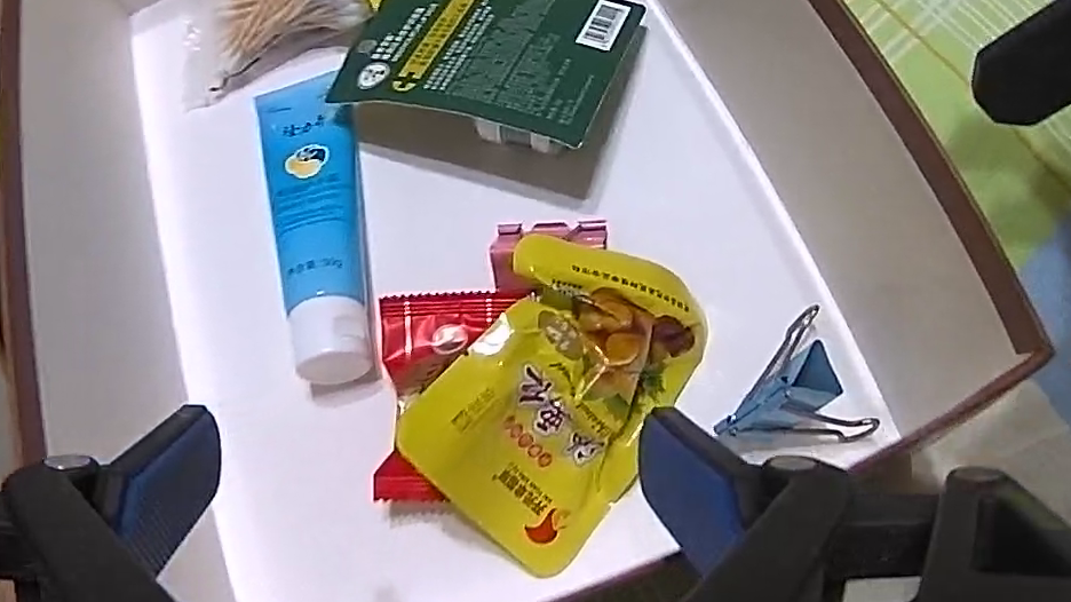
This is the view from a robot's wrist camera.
If the hand sits mid-frame, which side of it, right or left, has less room to spare because of the blue tube?
=> Left.
Turn the image a quarter turn counterclockwise. Which of the green packet seen at column 493, row 55 or the yellow snack pouch would then be further left?
=> The green packet.
To give the blue binder clip more sideways clearance from the yellow snack pouch, which way should the blue binder clip be slid in the image, left or right?
=> Right.
Scanning the photo from top to bottom, which of the blue tube or the yellow snack pouch would you reach first?
=> The blue tube.
Looking from the camera, on which side of the green packet seen at column 493, row 55 would you find the blue tube, right or left?
=> Left.
If a tracker's offset is estimated x minus true x (rightward positive), and it put the estimate on the blue binder clip when the truth was the yellow snack pouch, is the offset negative or positive?
=> Positive.
